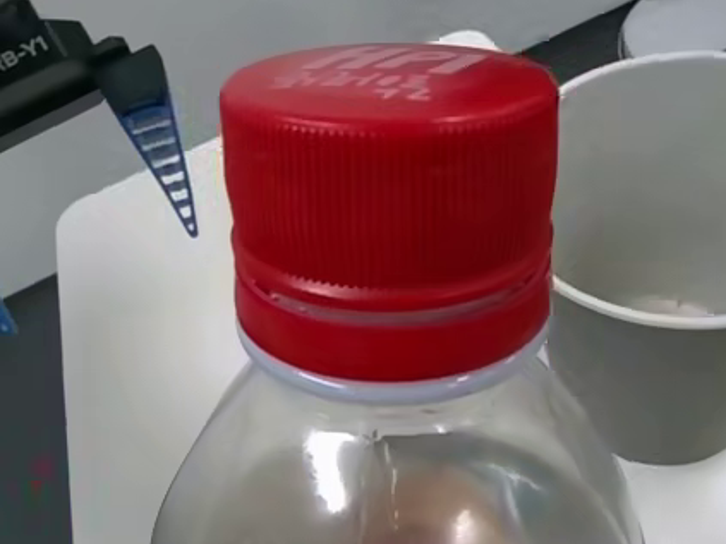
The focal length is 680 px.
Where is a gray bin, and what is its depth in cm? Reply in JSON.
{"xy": [687, 246], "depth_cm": 53.6}
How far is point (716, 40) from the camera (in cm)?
184.4
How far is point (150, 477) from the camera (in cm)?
60.3
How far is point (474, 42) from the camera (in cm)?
88.3
